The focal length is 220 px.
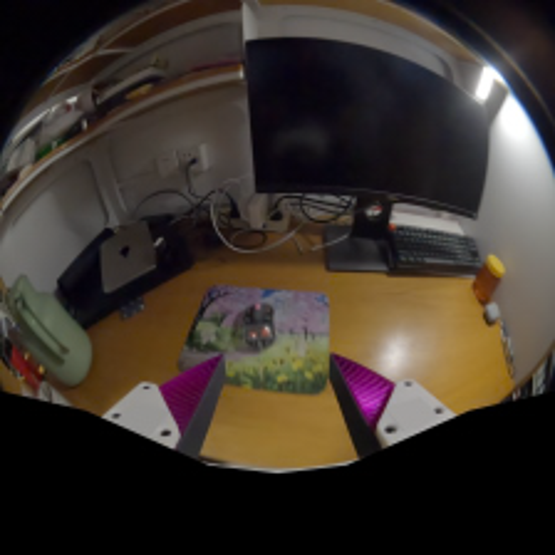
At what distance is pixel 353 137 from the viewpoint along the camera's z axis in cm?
30.9

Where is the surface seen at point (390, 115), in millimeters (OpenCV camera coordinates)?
(202, -290, 263)

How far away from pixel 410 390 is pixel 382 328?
0.329 metres

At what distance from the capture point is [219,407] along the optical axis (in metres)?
0.294

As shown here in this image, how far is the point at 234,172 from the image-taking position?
0.616 m

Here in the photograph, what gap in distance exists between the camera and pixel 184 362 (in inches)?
13.58

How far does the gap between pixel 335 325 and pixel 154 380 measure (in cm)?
36.1

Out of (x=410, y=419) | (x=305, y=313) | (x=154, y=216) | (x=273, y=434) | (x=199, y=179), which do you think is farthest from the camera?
(x=154, y=216)

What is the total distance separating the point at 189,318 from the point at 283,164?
0.355 metres

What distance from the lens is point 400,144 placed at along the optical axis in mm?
300

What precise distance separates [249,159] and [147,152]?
375 mm

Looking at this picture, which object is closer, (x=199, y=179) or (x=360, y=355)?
(x=360, y=355)

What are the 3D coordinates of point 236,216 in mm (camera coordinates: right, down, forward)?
(-122, -177, 619)

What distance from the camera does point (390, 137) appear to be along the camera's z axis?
29.4 centimetres

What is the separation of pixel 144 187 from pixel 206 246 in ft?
1.292

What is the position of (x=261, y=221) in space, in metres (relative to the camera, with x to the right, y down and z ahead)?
(-0.045, -0.149, 0.577)

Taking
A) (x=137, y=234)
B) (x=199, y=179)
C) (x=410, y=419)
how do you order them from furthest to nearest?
1. (x=199, y=179)
2. (x=137, y=234)
3. (x=410, y=419)

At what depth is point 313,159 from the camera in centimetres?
34.8

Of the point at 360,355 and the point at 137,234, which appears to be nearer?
the point at 360,355

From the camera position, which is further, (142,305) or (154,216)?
(154,216)

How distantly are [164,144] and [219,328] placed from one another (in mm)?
610

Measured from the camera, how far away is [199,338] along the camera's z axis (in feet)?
1.258

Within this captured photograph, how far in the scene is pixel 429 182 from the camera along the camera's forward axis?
0.335 m
